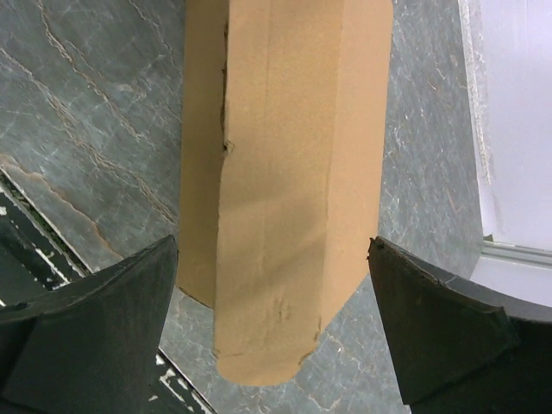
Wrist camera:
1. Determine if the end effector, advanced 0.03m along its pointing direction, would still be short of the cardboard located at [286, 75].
Yes.
